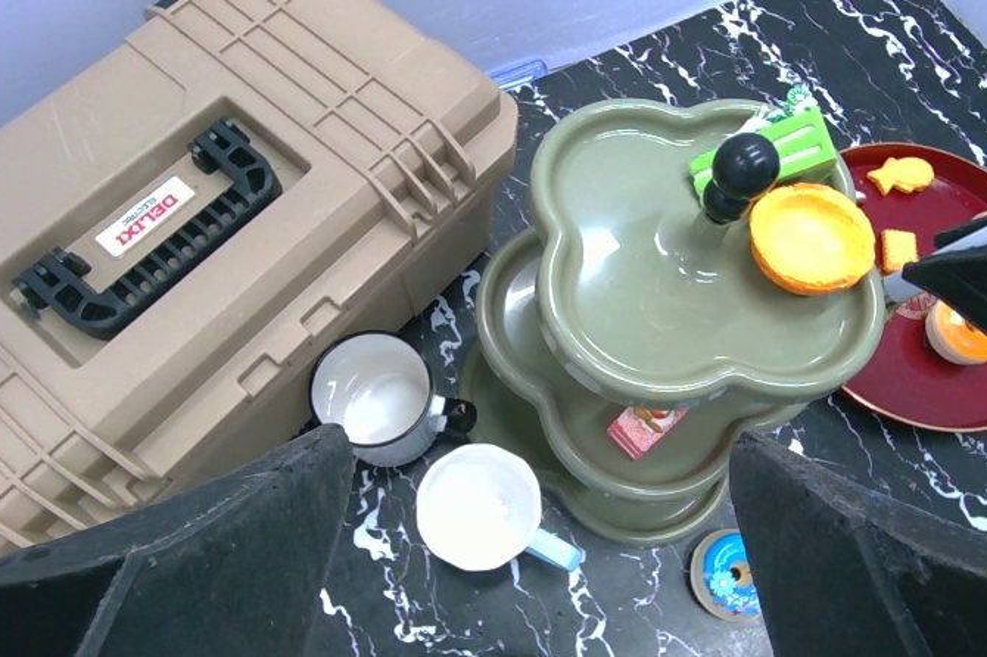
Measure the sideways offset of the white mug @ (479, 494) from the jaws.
Left: 4.3 centimeters.

